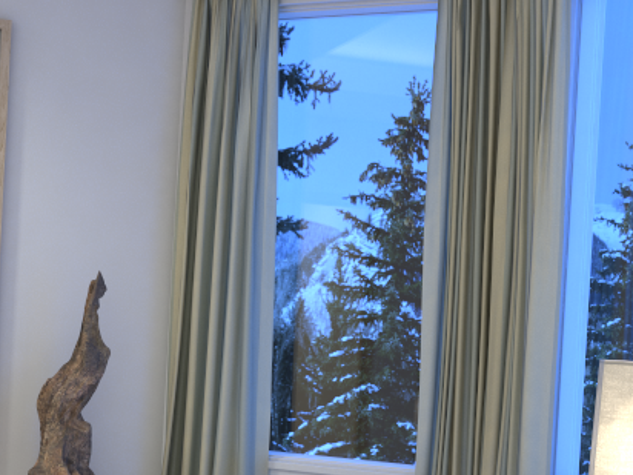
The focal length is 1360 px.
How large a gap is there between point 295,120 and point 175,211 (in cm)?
51

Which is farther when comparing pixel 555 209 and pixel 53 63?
pixel 53 63

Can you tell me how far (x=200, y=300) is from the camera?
4526 mm

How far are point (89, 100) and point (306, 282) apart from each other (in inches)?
37.4

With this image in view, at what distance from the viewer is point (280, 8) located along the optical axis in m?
4.58

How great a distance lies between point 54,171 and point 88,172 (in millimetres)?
112

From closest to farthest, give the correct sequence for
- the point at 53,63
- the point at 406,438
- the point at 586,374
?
1. the point at 586,374
2. the point at 406,438
3. the point at 53,63

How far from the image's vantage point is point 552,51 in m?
3.85

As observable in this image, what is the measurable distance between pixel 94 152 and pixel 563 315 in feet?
5.57

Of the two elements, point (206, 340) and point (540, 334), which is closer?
point (540, 334)

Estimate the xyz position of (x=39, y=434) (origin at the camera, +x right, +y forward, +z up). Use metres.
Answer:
(-0.93, 4.52, -0.66)

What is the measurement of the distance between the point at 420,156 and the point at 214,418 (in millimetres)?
1091

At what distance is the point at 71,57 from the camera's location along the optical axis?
4625 mm

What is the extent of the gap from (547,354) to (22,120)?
1.94 meters

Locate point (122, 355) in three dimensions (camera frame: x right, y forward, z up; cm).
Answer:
(-66, 462, -40)

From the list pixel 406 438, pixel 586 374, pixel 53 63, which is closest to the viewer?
pixel 586 374

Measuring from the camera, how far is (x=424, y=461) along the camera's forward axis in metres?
4.12

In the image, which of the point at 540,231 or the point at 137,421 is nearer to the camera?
the point at 540,231

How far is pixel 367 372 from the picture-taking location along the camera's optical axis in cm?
439

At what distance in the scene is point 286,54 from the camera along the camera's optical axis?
463 cm

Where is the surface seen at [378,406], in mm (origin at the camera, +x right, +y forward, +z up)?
(201, 4359, -545)

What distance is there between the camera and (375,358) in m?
4.38

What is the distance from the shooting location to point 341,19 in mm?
4546
